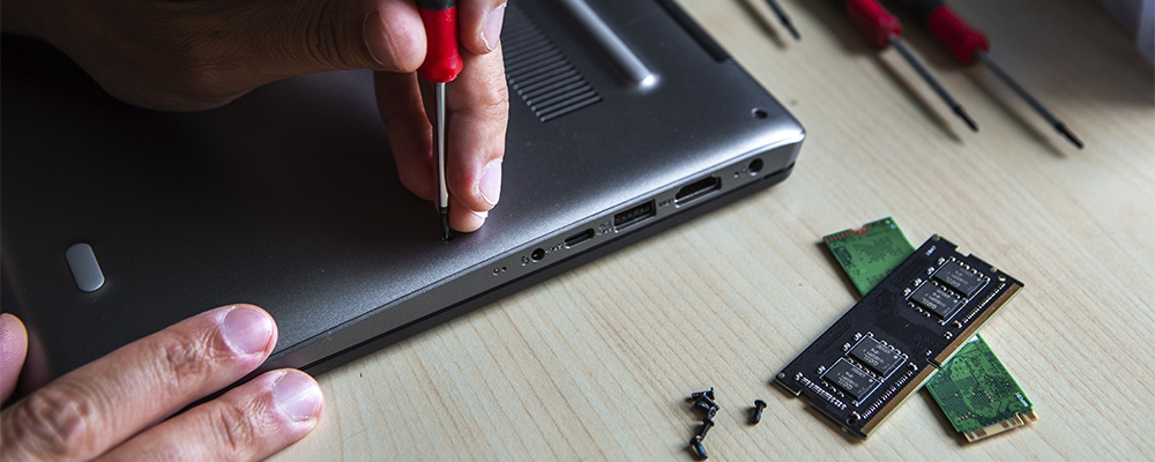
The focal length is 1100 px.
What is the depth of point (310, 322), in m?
0.288
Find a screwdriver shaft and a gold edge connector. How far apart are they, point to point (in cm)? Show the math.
Screwdriver shaft: pixel (440, 157), depth ~ 29.8 cm
Gold edge connector: pixel (1001, 426), depth ~ 28.8 cm
Gap in the image plane ~ 16.4 cm
Depth gap = 29.8 - 28.8 = 1.0 cm
Total distance = sqrt(gap in the image plane**2 + depth gap**2) = sqrt(16.4**2 + 1.0**2) = 16.4 cm
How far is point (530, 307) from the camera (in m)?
0.318
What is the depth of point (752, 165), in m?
0.336
